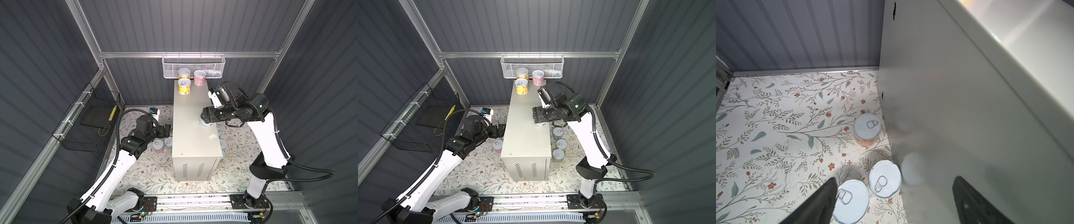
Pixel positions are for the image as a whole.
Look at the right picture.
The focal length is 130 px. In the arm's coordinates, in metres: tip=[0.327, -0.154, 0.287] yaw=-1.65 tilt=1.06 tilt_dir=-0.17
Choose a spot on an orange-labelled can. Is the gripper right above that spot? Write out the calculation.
Orange-labelled can: pixel (867, 127)
Where the gripper would land: (877, 196)
Gap right in the image ≈ -0.038 m
Gap up in the image ≈ 0.149 m
Image right, in the arm's axes = (cos(yaw), sin(yaw)) = (cos(-1.65), sin(-1.65)) = (-0.079, -0.997)
Image up, in the arm's axes = (-sin(yaw), cos(yaw)) = (0.997, -0.079)
Move = gap right * image right + gap up * image up = -0.038 * (-0.079, -0.997) + 0.149 * (0.997, -0.079) = (0.152, 0.026) m
Goal = tip + move = (0.327, -0.154) + (0.152, 0.026) = (0.479, -0.128) m
Length of the move = sqrt(0.152^2 + 0.026^2) = 0.154 m
Lined up (within 0.02 m)? 0.154 >= 0.02, so no
